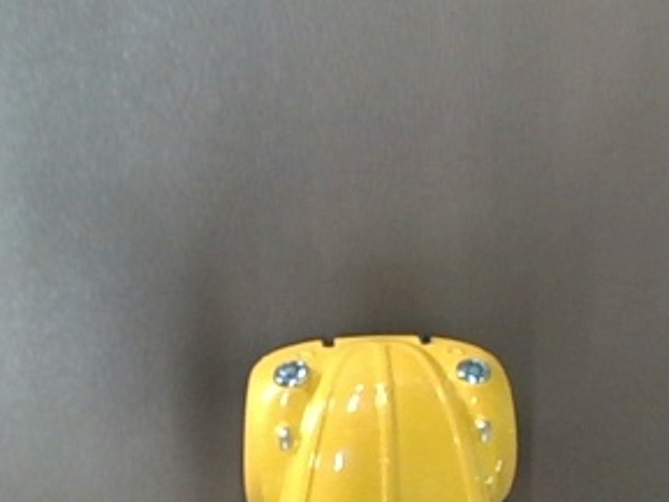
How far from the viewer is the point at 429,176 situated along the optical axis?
0.166 m

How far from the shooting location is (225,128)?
0.162 metres

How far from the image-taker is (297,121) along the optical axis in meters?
0.163

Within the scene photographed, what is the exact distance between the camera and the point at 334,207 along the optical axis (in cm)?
16.4

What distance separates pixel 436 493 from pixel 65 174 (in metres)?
0.083

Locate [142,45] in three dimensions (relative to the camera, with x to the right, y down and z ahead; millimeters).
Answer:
(-32, -35, 160)

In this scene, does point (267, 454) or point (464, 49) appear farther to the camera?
point (464, 49)

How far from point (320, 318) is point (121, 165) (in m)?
0.044

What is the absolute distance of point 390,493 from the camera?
129 millimetres

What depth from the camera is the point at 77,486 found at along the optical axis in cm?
16.2

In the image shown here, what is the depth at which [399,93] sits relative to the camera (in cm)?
16.4

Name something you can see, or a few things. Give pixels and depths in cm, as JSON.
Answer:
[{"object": "car", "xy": [378, 500], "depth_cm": 12.9}]

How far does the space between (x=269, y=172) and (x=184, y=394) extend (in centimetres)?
4.3

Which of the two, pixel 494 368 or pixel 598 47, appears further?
pixel 598 47

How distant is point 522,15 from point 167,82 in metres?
0.065

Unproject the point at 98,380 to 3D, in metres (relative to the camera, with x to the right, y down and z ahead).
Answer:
(-0.041, 0.023, 0.162)

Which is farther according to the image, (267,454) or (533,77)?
(533,77)

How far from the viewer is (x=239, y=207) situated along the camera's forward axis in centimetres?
16.3
